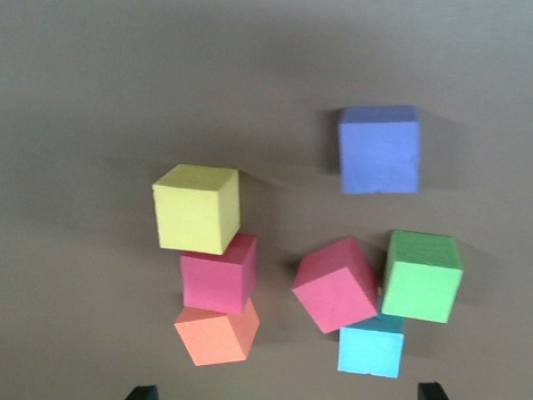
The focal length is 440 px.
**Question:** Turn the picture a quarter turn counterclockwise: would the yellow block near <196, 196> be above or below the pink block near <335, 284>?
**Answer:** Below.

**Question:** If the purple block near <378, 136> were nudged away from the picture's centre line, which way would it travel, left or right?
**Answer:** Right.

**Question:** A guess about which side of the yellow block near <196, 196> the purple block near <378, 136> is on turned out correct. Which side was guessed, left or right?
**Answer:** Right.

